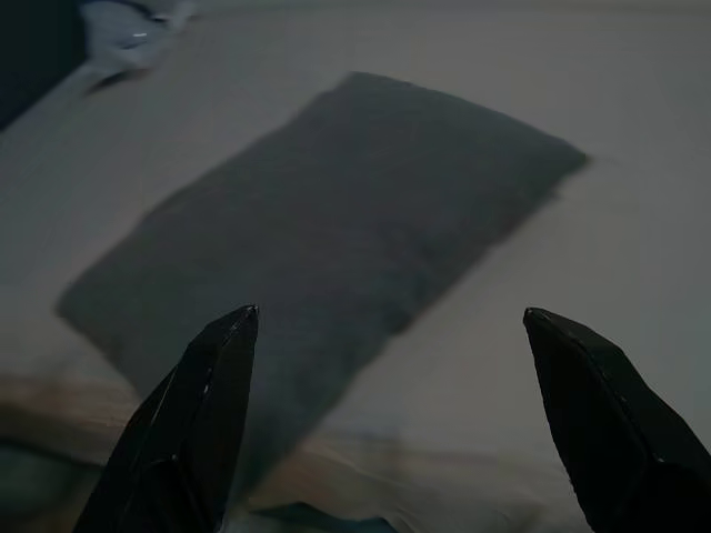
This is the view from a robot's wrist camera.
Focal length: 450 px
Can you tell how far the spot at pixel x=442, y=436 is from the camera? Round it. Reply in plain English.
That's 32 cm.
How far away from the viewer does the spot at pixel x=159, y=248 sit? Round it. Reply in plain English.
It's roughly 34 cm from the lens.
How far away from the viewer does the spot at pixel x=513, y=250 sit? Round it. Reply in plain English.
It's roughly 41 cm from the lens.
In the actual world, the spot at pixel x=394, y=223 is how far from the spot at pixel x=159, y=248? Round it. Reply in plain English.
approx 18 cm
